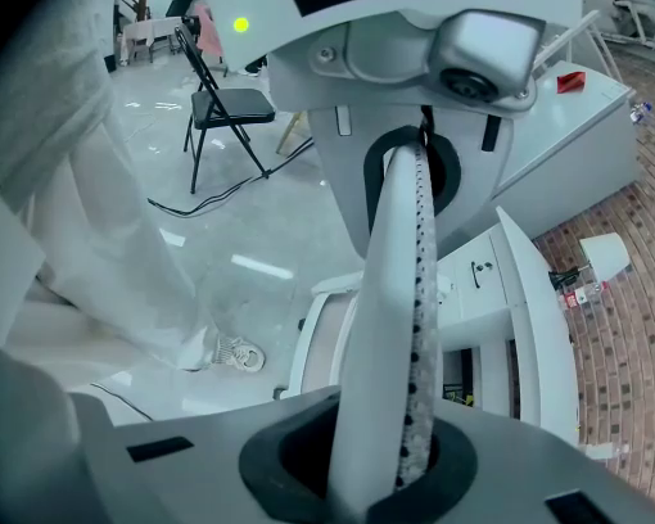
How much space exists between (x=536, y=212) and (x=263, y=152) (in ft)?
5.653

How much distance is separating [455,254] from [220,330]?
3.403 ft

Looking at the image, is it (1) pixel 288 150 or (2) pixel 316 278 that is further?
(1) pixel 288 150

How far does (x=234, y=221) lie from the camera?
98.7 cm

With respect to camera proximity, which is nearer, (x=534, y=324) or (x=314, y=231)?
(x=534, y=324)

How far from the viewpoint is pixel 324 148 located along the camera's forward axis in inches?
4.40

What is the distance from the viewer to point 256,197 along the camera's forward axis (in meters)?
1.097

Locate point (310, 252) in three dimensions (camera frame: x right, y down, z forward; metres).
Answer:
(-0.091, -0.051, 1.028)

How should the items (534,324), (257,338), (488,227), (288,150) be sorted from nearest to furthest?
(534,324) → (257,338) → (488,227) → (288,150)

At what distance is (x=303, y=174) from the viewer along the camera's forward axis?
1298 millimetres

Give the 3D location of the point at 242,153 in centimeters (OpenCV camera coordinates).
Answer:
(-58.7, -73.2, 122.8)

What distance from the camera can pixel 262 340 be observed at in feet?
2.519

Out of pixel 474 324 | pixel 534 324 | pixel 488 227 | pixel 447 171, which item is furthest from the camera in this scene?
pixel 488 227

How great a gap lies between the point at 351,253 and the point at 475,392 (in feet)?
3.890

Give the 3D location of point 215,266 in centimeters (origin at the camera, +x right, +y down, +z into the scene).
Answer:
(-51.6, 1.1, 85.5)

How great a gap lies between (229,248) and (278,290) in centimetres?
31.6

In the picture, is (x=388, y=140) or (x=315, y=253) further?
(x=315, y=253)

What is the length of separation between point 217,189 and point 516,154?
1534mm

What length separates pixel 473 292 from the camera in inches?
22.23

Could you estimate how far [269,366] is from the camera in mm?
725

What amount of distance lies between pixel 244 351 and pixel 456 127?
0.856 metres

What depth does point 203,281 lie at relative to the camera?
31.86 inches

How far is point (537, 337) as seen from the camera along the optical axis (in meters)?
0.286
